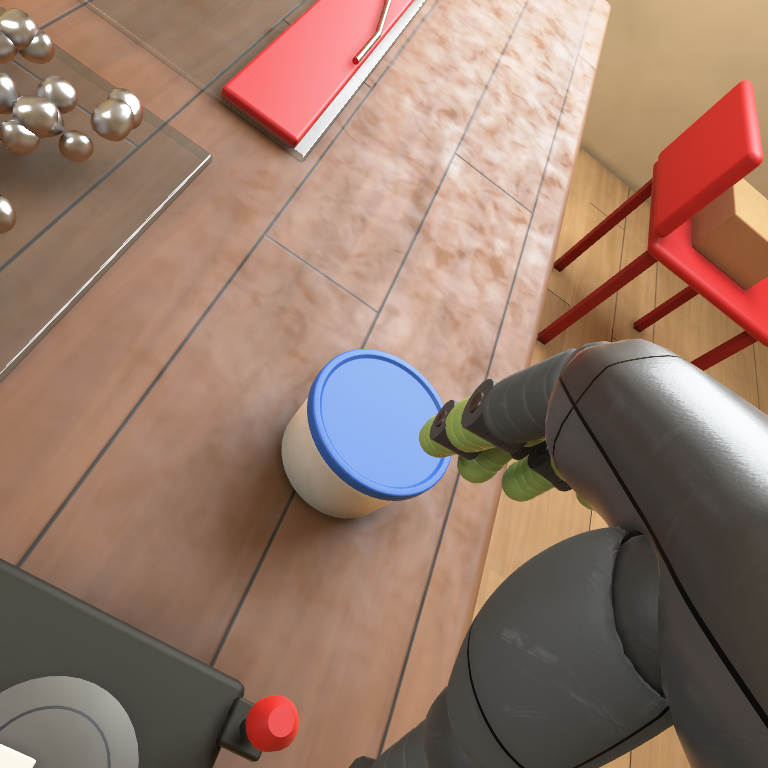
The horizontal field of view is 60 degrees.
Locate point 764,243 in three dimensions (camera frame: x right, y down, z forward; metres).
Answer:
(0.932, -0.344, 1.612)

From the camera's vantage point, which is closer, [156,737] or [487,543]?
[156,737]

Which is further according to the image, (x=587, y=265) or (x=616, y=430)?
(x=587, y=265)

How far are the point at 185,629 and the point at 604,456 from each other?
340mm

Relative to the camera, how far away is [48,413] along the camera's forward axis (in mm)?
401

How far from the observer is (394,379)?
462 mm

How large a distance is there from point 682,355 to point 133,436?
7.456 feet

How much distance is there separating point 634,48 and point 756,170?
0.688 m

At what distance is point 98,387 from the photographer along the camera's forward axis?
42.5 cm

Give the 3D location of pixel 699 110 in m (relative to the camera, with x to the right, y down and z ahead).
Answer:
(1.185, -1.027, 2.472)

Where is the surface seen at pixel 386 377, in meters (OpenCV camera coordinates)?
(0.002, -0.005, 0.459)

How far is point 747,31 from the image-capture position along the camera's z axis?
2250 millimetres

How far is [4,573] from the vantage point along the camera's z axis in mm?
299

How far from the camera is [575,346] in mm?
2026

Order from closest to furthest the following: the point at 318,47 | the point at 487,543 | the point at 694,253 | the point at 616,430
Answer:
the point at 616,430 < the point at 487,543 < the point at 318,47 < the point at 694,253

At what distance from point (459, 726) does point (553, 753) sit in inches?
0.67

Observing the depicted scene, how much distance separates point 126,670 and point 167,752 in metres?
0.041

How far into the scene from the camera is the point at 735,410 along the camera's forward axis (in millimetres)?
104

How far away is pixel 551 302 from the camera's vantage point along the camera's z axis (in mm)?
2072

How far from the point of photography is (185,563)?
0.401 metres

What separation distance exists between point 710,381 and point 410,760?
3.45 inches

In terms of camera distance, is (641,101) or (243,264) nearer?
(243,264)

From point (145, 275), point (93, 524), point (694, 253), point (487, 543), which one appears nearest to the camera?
point (93, 524)
